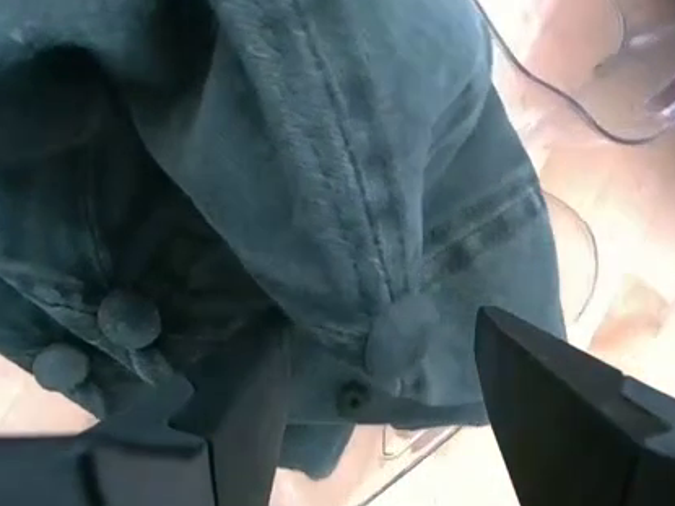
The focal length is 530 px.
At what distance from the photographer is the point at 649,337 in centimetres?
39.2

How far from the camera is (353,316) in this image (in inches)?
3.68

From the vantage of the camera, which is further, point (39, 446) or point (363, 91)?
point (363, 91)

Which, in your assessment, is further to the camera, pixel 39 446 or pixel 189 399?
pixel 189 399

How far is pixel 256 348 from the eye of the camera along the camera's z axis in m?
0.084

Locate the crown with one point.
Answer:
(397, 327)

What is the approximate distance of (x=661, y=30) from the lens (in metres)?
0.327

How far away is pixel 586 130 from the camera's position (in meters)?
0.373

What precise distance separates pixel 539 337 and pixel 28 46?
96 mm

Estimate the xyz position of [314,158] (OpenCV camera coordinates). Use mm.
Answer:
(-4, -15, 84)

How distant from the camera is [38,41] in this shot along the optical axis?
82mm

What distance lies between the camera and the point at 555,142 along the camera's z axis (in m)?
0.363

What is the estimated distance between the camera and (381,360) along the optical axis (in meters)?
0.096

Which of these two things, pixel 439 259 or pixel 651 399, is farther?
pixel 439 259

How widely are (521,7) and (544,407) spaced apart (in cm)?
34.4

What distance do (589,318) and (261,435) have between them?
13.81 inches

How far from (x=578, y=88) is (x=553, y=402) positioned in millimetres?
345

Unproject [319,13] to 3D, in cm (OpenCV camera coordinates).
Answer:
(-0.3, -3.6, 8.0)
